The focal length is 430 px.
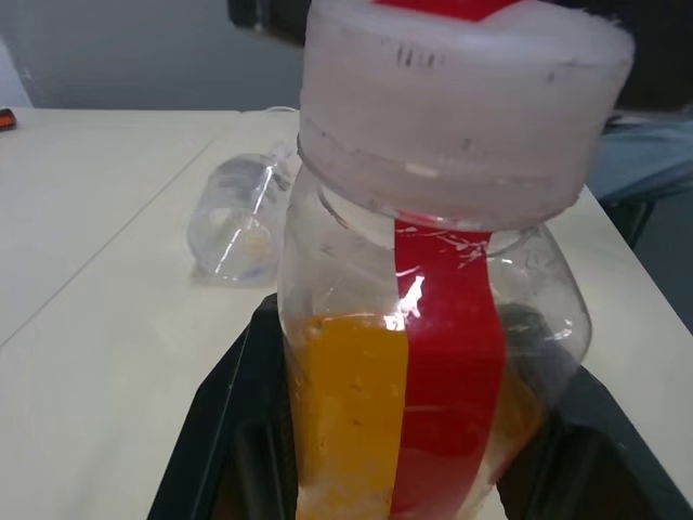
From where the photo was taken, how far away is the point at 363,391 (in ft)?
0.19

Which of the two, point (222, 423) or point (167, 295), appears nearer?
point (222, 423)

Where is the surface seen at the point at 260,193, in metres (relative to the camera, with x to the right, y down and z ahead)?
(-0.059, -0.047, 0.290)

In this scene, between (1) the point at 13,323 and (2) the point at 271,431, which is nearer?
(2) the point at 271,431

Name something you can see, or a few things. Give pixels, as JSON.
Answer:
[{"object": "wine glass", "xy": [233, 222]}]

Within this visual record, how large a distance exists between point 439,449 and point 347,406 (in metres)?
0.01

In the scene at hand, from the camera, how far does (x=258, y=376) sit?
64 mm

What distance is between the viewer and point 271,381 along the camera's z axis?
0.06 metres

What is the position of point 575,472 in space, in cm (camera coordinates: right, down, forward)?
(3.3, 3.0, 6.2)

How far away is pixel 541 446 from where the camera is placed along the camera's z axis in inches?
2.48

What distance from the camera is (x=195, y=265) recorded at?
30.2 centimetres

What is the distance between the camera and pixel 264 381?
0.208ft

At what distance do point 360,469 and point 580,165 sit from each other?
5.7 centimetres

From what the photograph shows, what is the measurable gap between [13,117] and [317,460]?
2.395 feet

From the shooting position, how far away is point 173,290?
28.1 centimetres

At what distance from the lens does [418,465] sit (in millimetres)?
63
